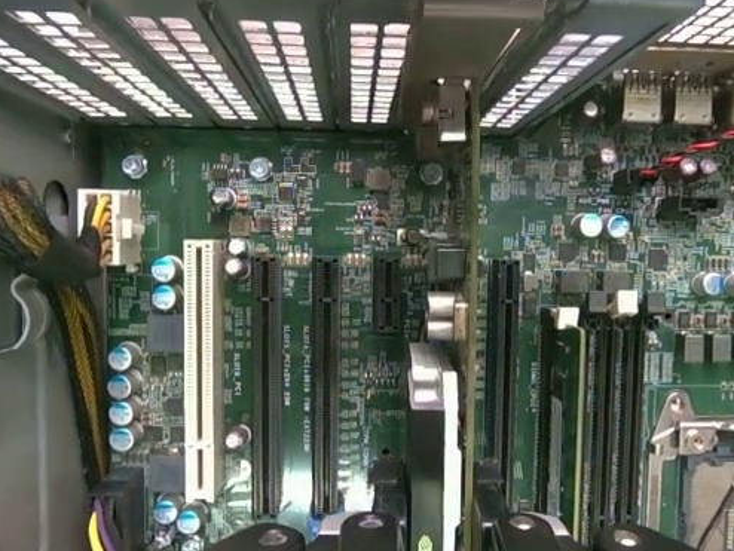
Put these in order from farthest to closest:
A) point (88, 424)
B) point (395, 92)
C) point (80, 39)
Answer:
point (88, 424) → point (395, 92) → point (80, 39)

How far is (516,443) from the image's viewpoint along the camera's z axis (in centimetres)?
20.7

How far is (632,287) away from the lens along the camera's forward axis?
0.676 ft

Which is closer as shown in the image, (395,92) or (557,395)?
(395,92)

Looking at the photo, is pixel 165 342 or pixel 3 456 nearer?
pixel 3 456

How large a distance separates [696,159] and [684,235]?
28mm

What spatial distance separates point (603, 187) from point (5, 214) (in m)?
0.182

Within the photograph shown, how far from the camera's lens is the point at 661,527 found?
8.22 inches

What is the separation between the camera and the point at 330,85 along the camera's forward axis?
0.149 meters

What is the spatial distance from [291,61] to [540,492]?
0.547ft

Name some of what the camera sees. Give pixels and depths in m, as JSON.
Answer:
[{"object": "gpu", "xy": [434, 426], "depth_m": 0.124}, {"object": "motherboard", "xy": [297, 220], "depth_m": 0.204}]

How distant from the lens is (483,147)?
204 millimetres

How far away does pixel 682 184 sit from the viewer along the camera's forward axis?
20.4 centimetres

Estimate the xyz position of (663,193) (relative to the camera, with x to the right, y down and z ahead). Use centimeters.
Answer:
(10.7, -3.0, 20.5)

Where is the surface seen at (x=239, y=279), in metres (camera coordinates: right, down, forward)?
(-0.043, 0.002, 0.203)

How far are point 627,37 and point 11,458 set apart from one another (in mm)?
183

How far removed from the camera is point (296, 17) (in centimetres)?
10.6

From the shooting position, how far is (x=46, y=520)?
7.08 inches
